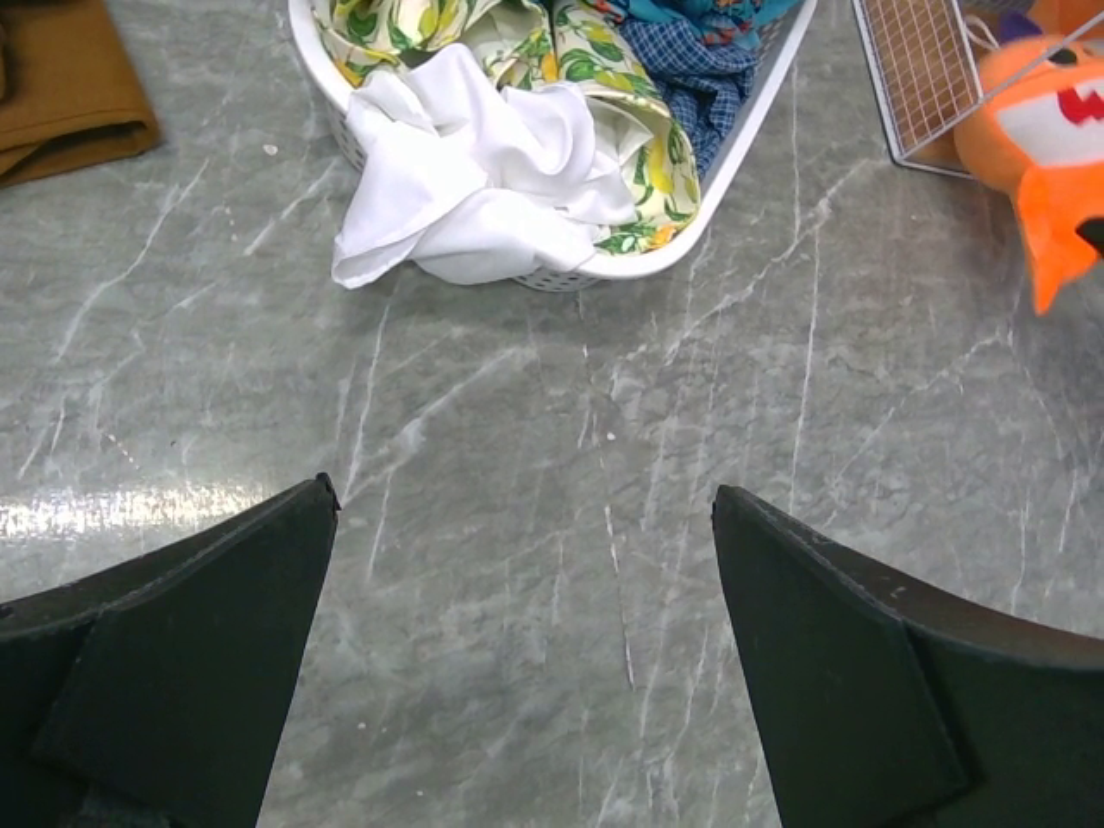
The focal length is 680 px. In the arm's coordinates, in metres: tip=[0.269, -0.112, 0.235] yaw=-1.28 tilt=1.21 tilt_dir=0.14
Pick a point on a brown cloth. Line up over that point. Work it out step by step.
Brown cloth: at (75, 107)
Going straight down, the gripper lands at: (371, 570)
Error right in the image ≈ -0.163 m
Error up in the image ≈ 0.205 m
Image right, in the arm's axes = (cos(yaw), sin(yaw)) = (cos(-1.28), sin(-1.28)) = (0.287, -0.958)
Image up, in the arm's axes = (-sin(yaw), cos(yaw)) = (0.958, 0.287)
Move = error right × image right + error up × image up = -0.163 × (0.287, -0.958) + 0.205 × (0.958, 0.287) = (0.150, 0.215) m
Goal = tip + move = (0.269, -0.112) + (0.150, 0.215) = (0.419, 0.103) m
Distance to move = √(0.150² + 0.215²) = 0.262 m
Lined up before the move (within 0.02 m)? 0.262 ≥ 0.02, so no
